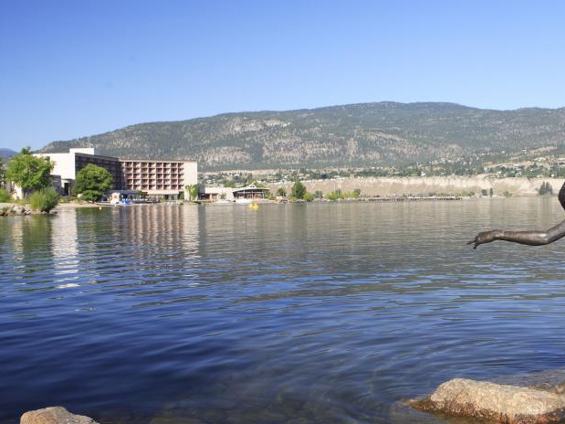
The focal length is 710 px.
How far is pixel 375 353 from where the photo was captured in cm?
1437

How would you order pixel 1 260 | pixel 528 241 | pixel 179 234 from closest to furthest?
pixel 528 241 → pixel 1 260 → pixel 179 234

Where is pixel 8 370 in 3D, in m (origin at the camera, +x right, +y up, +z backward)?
(-5.18, -3.01, -13.94)

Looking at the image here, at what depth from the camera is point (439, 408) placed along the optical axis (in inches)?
414

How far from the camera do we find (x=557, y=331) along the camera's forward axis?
52.5ft

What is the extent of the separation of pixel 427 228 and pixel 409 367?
49892mm

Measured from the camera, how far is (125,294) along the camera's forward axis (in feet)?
79.2

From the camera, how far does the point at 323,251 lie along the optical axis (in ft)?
132

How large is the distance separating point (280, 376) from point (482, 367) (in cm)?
378

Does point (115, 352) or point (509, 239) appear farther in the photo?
point (115, 352)

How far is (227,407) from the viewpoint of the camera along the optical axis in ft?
36.8

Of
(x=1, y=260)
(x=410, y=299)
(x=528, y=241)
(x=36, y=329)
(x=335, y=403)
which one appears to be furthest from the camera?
(x=1, y=260)

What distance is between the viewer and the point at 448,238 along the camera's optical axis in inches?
1944

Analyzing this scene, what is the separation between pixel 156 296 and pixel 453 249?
21504mm

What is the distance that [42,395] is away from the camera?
1215 centimetres

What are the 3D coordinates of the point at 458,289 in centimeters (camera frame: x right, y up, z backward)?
(597, -262, -2355)

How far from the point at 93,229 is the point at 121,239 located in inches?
586

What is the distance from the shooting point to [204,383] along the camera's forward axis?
12577mm

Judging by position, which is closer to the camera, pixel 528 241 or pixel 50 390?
pixel 528 241

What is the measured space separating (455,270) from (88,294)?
14.7m

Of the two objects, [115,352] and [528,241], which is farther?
[115,352]

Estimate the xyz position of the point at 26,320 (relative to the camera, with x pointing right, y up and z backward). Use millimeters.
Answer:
(-6808, -2888, -19525)

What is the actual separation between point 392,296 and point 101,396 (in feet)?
39.8
